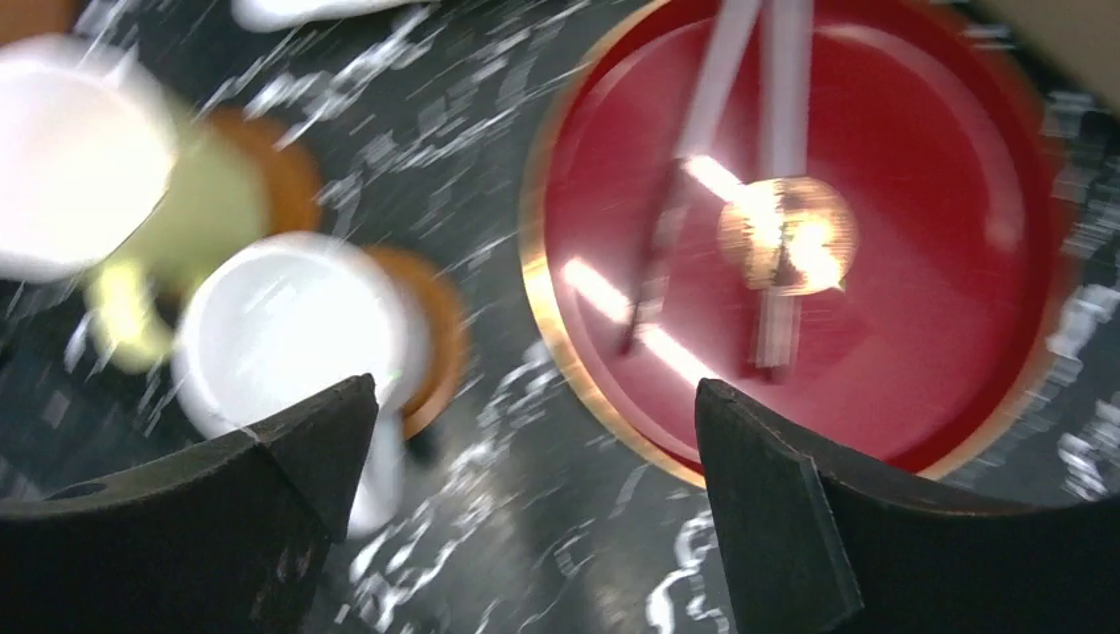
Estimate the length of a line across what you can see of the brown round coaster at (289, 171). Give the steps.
Real size: about 7.6 cm
Edge pixels: (250, 119), (309, 230)
Size in the image = sqrt((309 - 250)^2 + (230 - 119)^2) = 126 px
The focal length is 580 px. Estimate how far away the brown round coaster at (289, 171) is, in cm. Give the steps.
Distance from the camera = focal length * real size / size in the image = 580 * 7.6 / 126 = 35.0 cm
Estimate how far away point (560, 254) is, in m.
0.329
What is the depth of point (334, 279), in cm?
23.7
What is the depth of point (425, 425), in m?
0.321
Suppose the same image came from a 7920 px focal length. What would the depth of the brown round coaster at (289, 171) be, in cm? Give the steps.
Distance from the camera = focal length * real size / size in the image = 7920 * 7.6 / 126 = 477.7 cm
